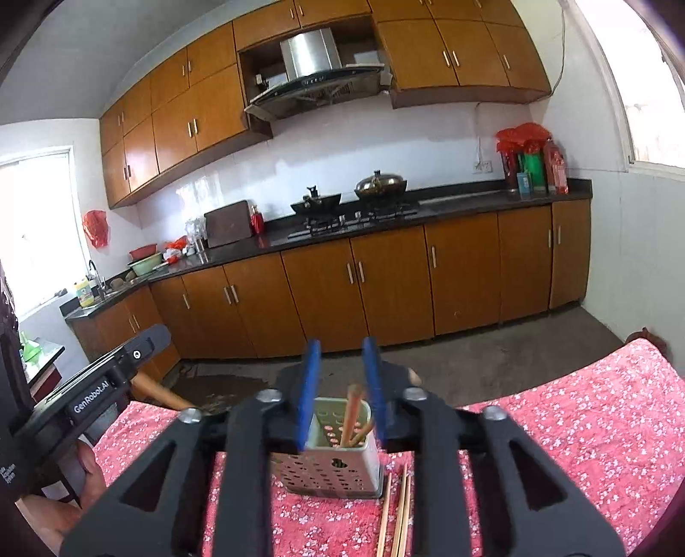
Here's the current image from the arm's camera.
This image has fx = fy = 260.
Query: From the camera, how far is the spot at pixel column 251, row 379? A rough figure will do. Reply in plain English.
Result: From the lens, the spot at pixel column 251, row 379 is about 1.6 m away.
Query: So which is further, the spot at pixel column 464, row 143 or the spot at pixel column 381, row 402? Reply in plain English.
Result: Of the spot at pixel column 464, row 143 and the spot at pixel column 381, row 402, the more distant from the viewpoint is the spot at pixel column 464, row 143.
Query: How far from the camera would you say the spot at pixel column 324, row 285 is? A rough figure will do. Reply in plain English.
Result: The range from the camera to the spot at pixel column 324, row 285 is 1.4 m.
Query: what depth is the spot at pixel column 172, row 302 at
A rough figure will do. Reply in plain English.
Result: From the viewpoint of this photo, the spot at pixel column 172, row 302 is 1.6 m away.
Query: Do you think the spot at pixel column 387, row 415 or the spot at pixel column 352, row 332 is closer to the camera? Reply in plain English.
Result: Looking at the spot at pixel column 387, row 415 and the spot at pixel column 352, row 332, the camera sits closer to the spot at pixel column 387, row 415.
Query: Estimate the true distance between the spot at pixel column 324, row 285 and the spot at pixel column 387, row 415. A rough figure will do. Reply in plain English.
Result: The spot at pixel column 324, row 285 and the spot at pixel column 387, row 415 are 1.4 m apart.
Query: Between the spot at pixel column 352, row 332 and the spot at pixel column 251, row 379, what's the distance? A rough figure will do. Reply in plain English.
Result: distance from the spot at pixel column 352, row 332 to the spot at pixel column 251, row 379 is roughly 0.7 m
